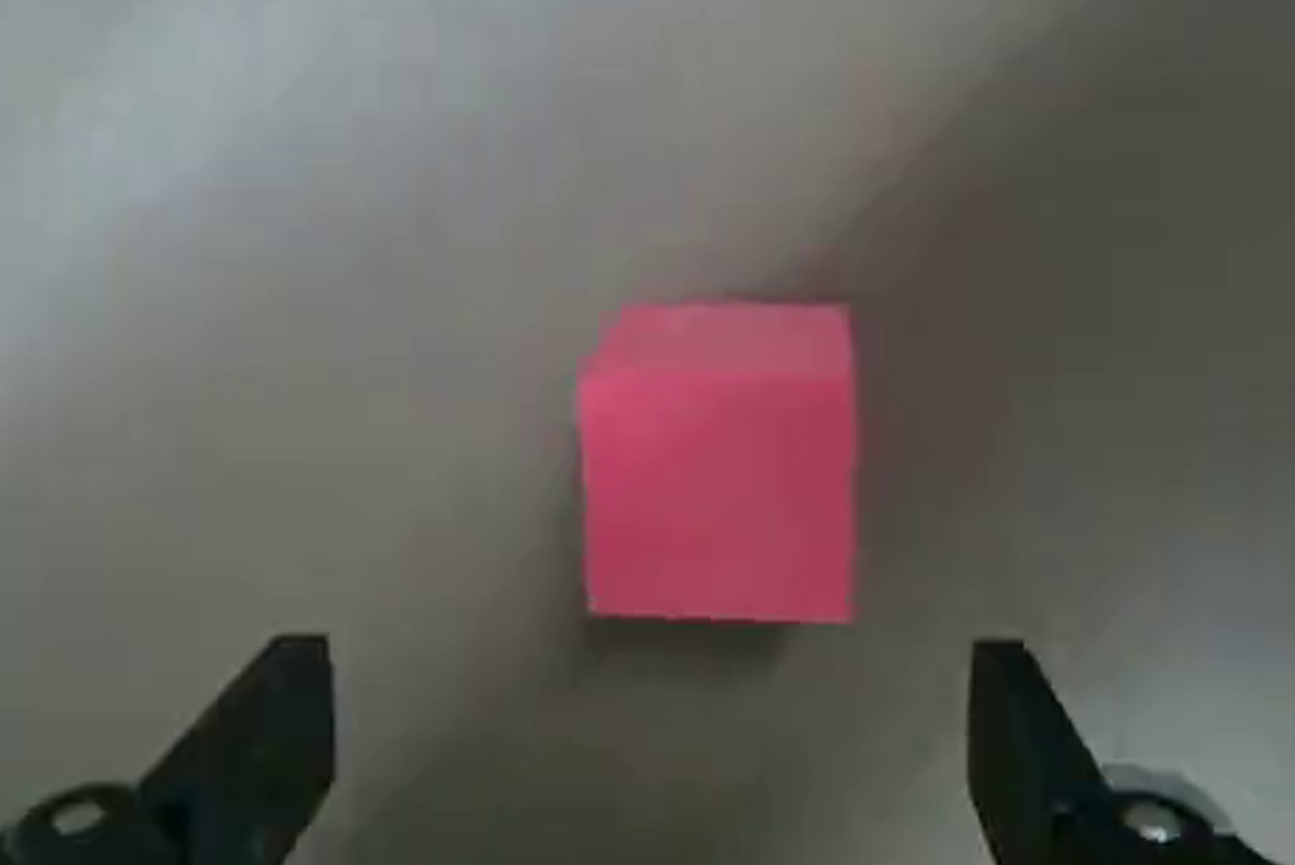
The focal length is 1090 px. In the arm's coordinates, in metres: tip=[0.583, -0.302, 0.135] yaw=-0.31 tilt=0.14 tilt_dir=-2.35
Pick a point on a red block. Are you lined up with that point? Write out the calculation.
Red block: at (720, 443)
Where the gripper would land: (704, 455)
Error right in the picture ≈ 0.003 m
Error up in the picture ≈ 0.003 m
Picture right, in the arm's axes = (cos(yaw), sin(yaw)) = (cos(-0.31), sin(-0.31)) = (0.952, -0.305)
Picture up, in the arm's axes = (-sin(yaw), cos(yaw)) = (0.305, 0.952)
Move = error right × picture right + error up × picture up = 0.003 × (0.952, -0.305) + 0.003 × (0.305, 0.952) = (0.004, 0.002) m
Goal = tip + move = (0.583, -0.302) + (0.004, 0.002) = (0.587, -0.300) m
Length of the move = √(0.004² + 0.002²) = 0.004 m
Lined up (within 0.02 m)? 0.004 < 0.02, so yes
